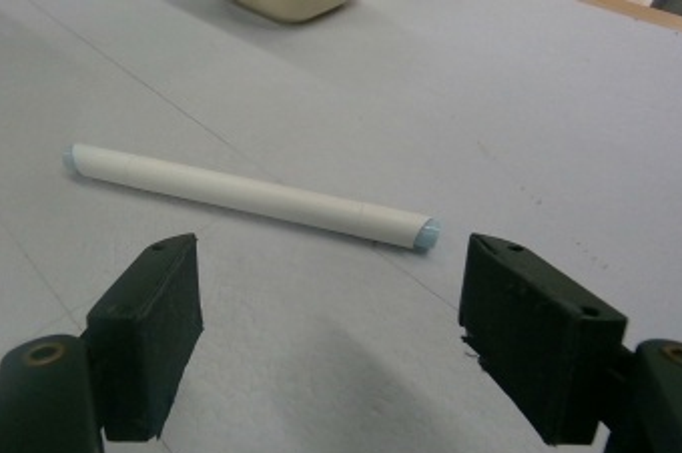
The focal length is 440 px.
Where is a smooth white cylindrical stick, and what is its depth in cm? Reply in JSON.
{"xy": [368, 221], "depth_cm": 15.6}
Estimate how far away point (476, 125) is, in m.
0.214
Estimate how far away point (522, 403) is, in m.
0.079
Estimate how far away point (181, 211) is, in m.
0.169
